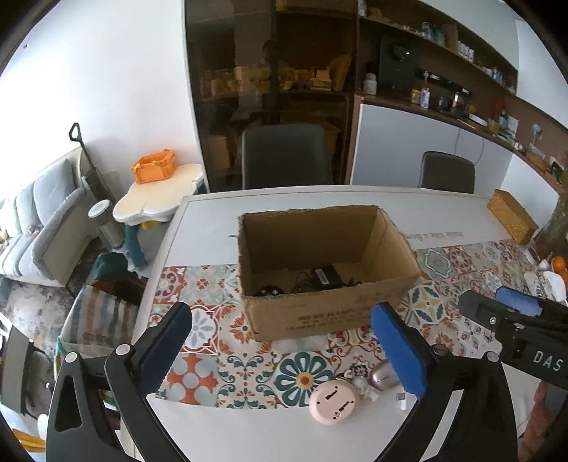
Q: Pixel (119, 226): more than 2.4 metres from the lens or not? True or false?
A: False.
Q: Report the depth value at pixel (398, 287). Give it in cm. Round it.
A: 25 centimetres.
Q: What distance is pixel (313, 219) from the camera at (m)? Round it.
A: 0.34 metres.
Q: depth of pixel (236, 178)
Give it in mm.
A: 1319 millimetres.
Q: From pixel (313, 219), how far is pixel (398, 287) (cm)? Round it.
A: 17 centimetres.
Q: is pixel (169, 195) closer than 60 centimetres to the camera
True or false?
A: False.
